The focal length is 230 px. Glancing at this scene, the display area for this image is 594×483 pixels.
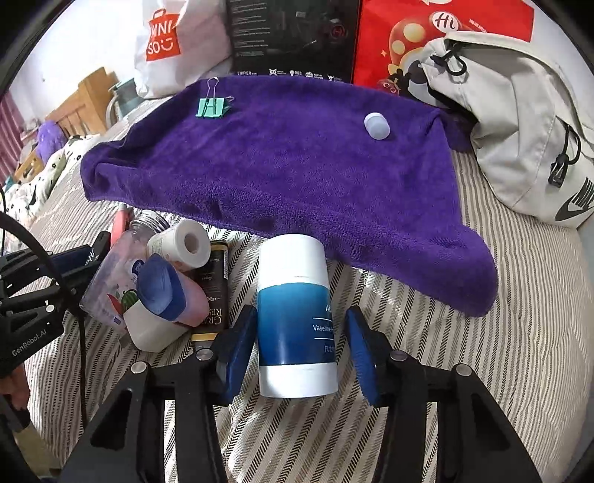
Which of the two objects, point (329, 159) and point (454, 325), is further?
point (329, 159)

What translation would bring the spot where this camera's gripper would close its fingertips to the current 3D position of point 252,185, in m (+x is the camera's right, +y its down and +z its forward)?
(-0.039, -0.088, 0.040)

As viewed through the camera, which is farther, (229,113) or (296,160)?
(229,113)

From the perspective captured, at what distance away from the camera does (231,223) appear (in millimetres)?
144

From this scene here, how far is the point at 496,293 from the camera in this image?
11.4 cm

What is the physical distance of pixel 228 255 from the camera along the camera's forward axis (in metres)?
0.14

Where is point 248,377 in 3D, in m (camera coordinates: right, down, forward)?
(-0.029, 0.067, 0.107)

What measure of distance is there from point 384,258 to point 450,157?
0.389 feet

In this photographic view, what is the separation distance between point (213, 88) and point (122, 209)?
21.2 centimetres

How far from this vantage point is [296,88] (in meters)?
0.23

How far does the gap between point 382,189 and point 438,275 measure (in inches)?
3.35

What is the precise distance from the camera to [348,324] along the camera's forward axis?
113 millimetres

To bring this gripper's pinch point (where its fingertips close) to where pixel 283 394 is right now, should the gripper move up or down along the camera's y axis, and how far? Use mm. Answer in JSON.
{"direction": "down", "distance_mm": 19}

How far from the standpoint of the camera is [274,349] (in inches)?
3.41

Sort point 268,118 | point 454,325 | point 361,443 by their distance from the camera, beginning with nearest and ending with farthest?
1. point 361,443
2. point 454,325
3. point 268,118

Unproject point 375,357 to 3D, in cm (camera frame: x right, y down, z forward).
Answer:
(2.7, 3.9, 7.5)

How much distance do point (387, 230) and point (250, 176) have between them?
118 mm

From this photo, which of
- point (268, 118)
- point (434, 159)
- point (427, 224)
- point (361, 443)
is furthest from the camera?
point (268, 118)

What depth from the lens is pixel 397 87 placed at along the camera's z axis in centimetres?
22.7

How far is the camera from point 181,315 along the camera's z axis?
0.09m

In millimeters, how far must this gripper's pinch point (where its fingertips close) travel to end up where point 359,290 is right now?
36

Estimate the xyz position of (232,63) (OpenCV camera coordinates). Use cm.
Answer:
(-12.2, -33.4, 28.6)

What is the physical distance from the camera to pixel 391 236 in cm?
10.4

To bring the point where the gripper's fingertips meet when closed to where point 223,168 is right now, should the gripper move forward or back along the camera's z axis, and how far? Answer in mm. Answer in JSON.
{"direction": "forward", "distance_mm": 51}

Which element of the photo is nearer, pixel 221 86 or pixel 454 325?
pixel 454 325

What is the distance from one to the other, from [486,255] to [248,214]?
140 mm

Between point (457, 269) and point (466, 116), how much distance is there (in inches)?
8.56
